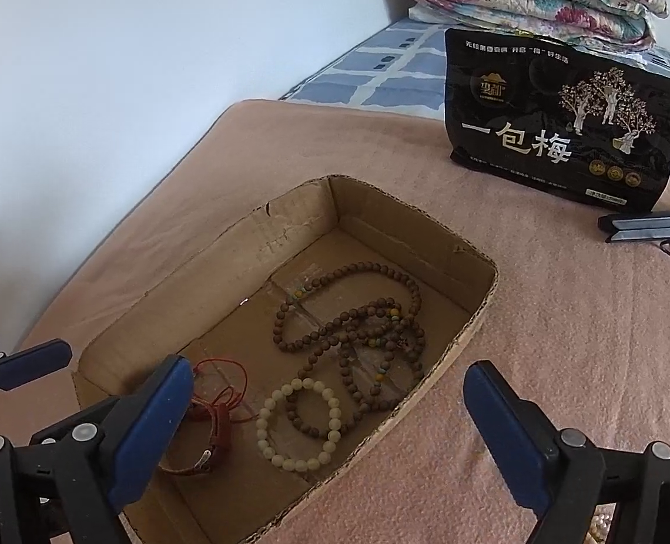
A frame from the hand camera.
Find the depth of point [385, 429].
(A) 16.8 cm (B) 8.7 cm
(A) 16.8 cm

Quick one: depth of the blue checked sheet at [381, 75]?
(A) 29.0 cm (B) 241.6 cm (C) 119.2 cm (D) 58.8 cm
(D) 58.8 cm

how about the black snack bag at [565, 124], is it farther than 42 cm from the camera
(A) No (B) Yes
(A) No

